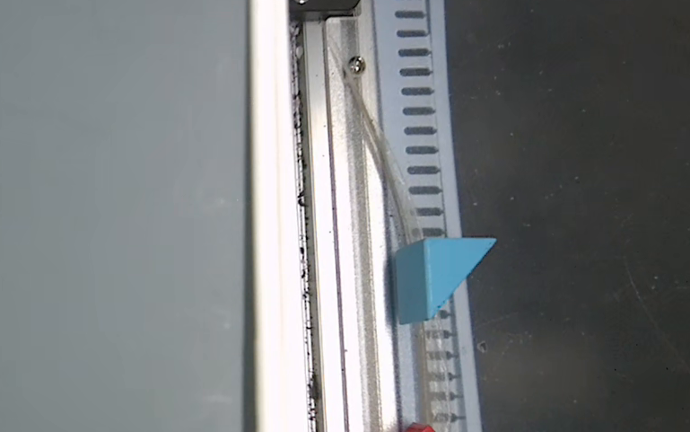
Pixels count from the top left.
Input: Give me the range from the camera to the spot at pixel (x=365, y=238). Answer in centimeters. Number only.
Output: 36.9
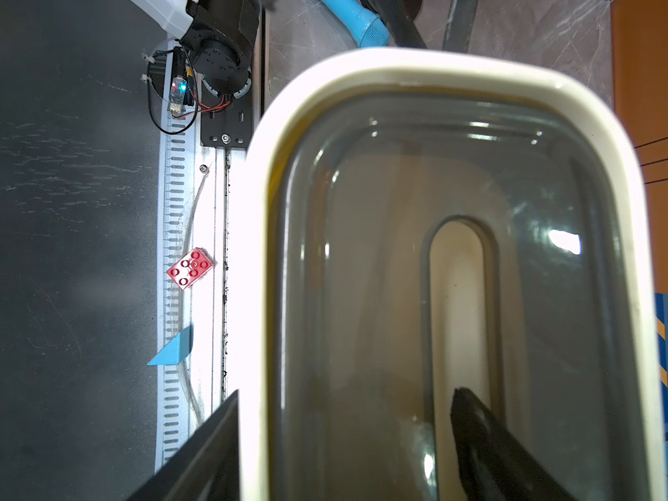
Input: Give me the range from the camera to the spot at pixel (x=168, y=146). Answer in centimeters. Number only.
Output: 41.3
